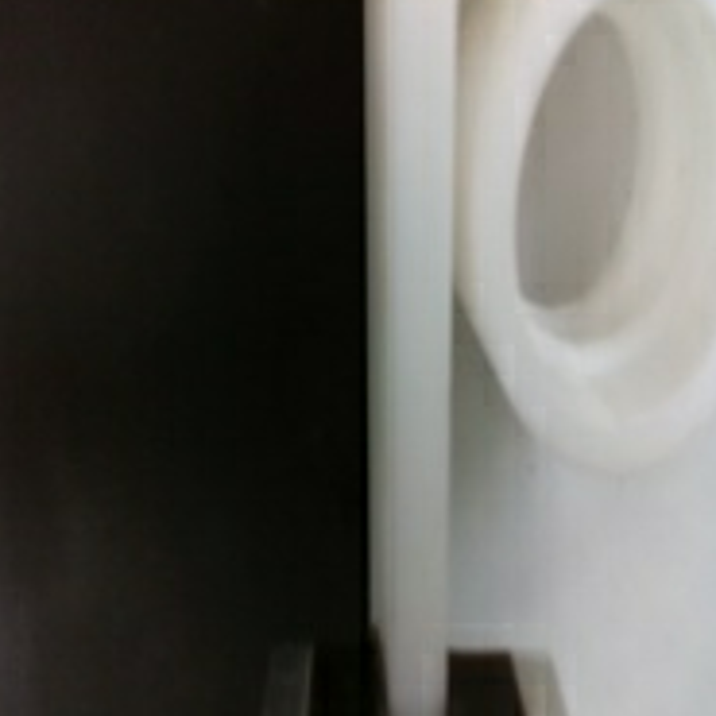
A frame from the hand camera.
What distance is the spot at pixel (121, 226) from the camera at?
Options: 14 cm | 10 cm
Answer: 10 cm
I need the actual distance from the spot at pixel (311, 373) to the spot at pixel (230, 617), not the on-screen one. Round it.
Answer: 3 cm.
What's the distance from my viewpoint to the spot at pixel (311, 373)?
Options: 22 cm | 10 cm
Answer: 10 cm
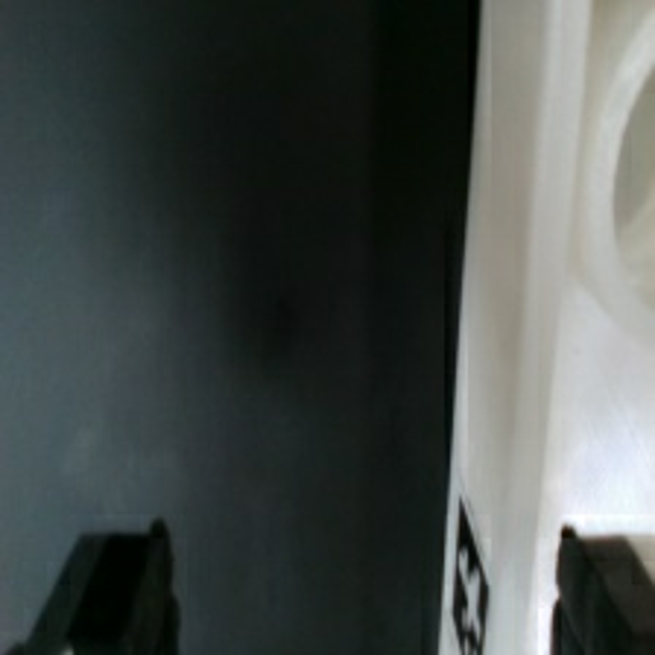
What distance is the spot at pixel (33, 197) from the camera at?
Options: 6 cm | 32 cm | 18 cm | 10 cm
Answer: 10 cm
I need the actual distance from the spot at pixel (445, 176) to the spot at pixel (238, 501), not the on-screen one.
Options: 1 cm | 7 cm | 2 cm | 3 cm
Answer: 7 cm
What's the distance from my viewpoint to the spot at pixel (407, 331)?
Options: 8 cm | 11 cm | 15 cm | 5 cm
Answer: 11 cm
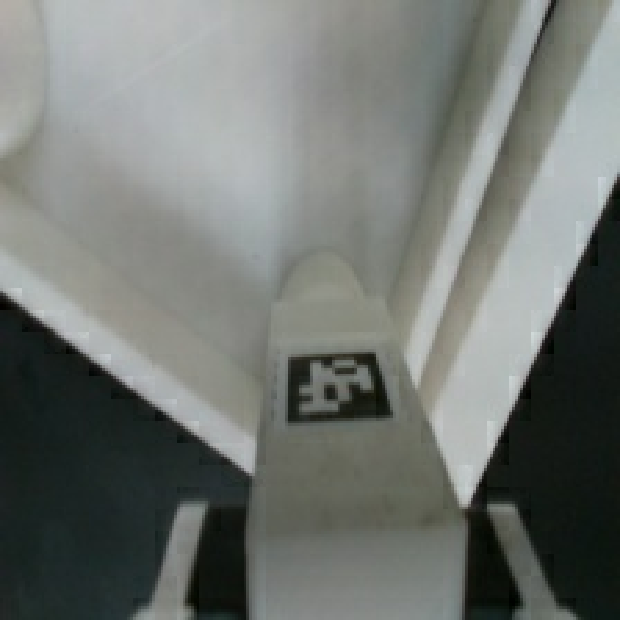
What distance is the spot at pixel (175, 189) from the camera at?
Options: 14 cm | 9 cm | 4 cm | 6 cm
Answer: 14 cm
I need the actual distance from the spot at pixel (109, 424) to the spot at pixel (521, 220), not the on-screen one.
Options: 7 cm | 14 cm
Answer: 14 cm
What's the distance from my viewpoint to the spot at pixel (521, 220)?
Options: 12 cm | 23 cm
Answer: 12 cm
